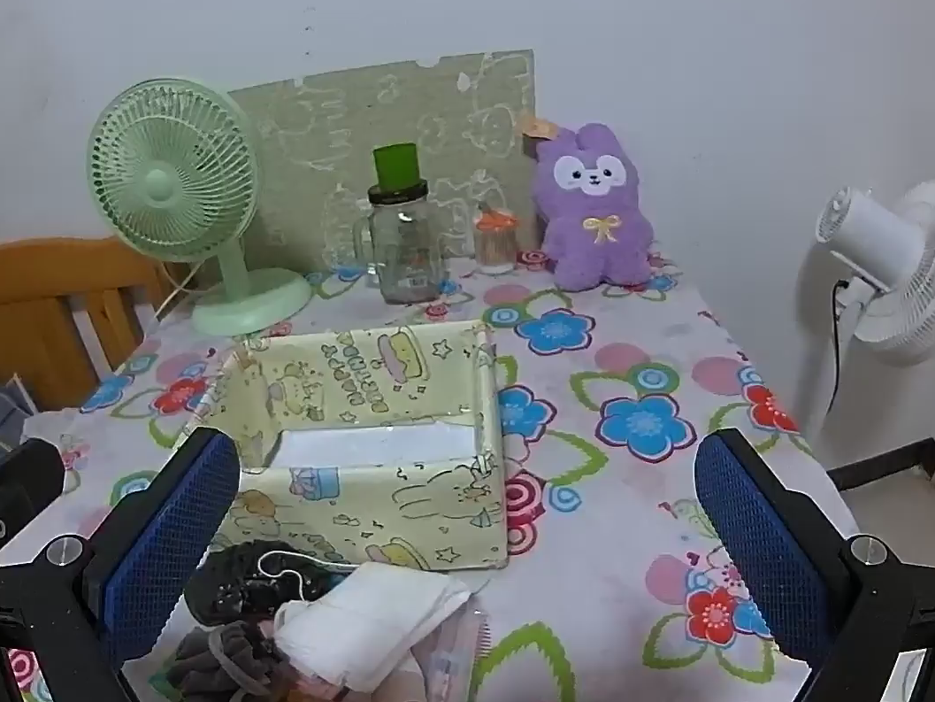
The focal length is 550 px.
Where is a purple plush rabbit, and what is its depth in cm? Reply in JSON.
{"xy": [587, 183], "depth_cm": 64.4}
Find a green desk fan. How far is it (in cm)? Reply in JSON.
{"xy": [174, 175], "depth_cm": 50.8}
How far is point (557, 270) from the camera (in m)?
0.652
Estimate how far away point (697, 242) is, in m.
0.782
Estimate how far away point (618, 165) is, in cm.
65.9
